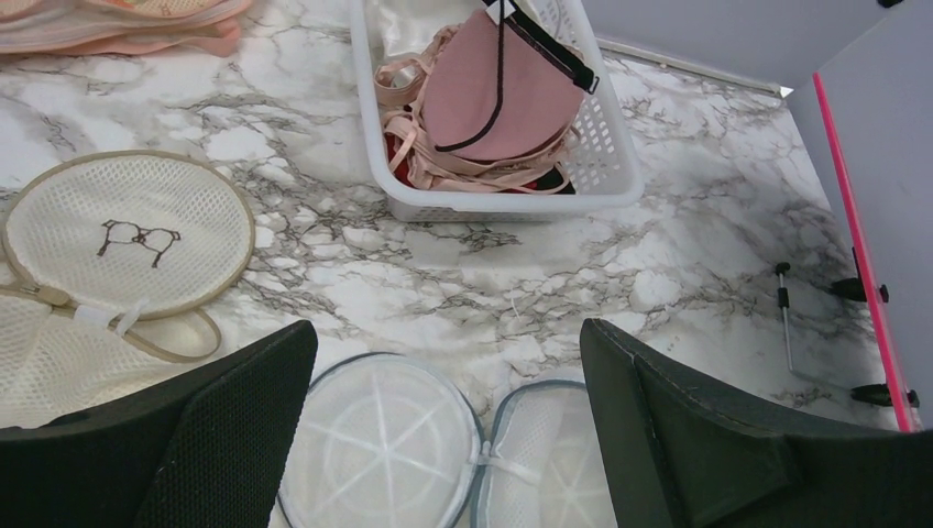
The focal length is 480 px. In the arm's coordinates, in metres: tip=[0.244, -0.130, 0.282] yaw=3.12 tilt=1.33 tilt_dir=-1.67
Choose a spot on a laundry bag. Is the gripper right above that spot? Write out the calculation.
Laundry bag: pixel (128, 231)
Where the gripper would land: (351, 429)
Offset right in the image ≈ -0.191 m
Offset up in the image ≈ 0.145 m
Image right, in the arm's axes = (cos(yaw), sin(yaw)) = (cos(3.12), sin(3.12)) = (-1.000, 0.022)
Image up, in the arm's axes = (-sin(yaw), cos(yaw)) = (-0.022, -1.000)
Move = offset right × image right + offset up × image up = -0.191 × (-1.000, 0.022) + 0.145 × (-0.022, -1.000) = (0.188, -0.149) m
Goal = tip + move = (0.244, -0.130) + (0.188, -0.149) = (0.432, -0.279) m
Distance to move = √(0.188² + (-0.149)²) = 0.240 m
Lined up (within 0.02 m)? 0.240 ≥ 0.02, so no
